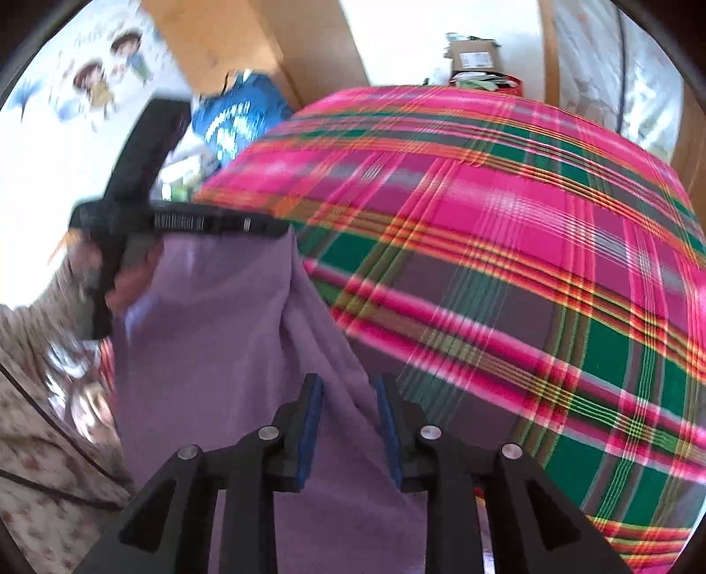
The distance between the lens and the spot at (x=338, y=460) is 128 mm.
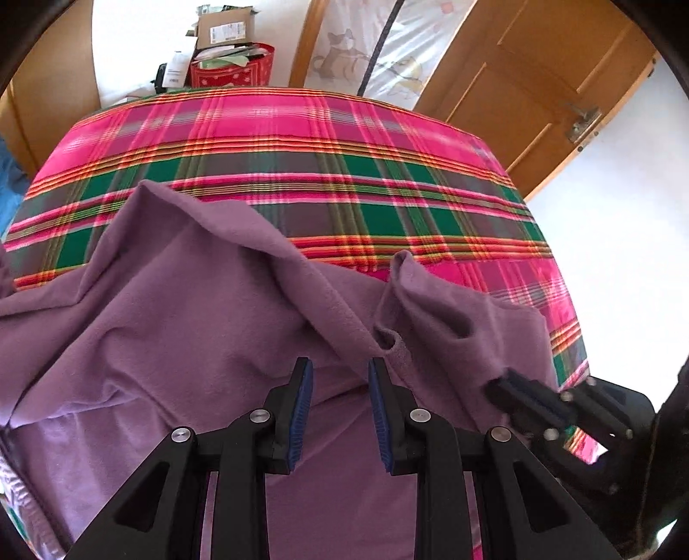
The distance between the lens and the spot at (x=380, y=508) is 123 mm.
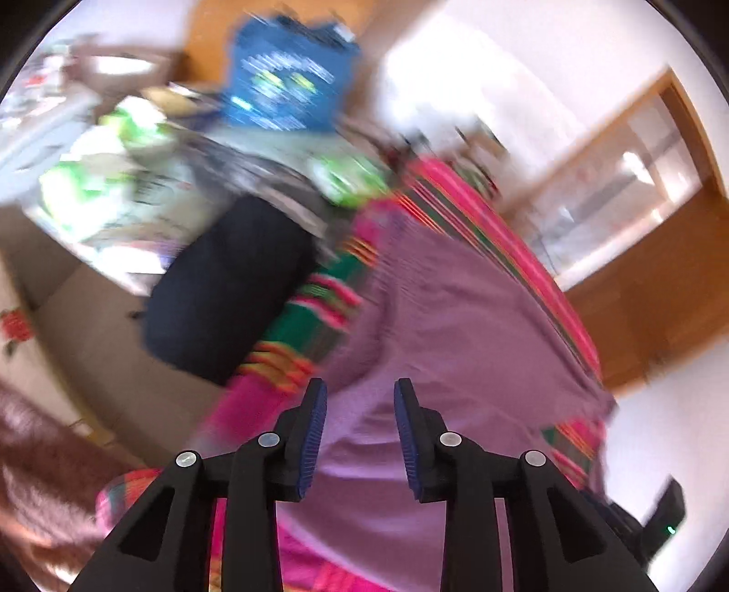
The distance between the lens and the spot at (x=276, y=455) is 71 mm.
